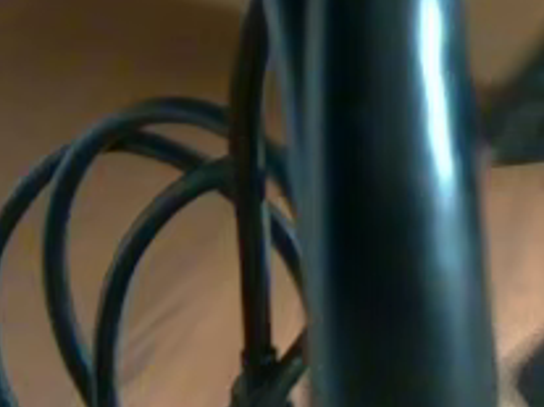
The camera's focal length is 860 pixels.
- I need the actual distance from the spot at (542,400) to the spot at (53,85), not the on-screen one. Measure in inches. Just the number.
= 27
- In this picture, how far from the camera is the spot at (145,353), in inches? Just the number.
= 23
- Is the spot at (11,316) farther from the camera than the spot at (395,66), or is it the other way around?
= spot at (11,316)
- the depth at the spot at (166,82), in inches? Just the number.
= 31
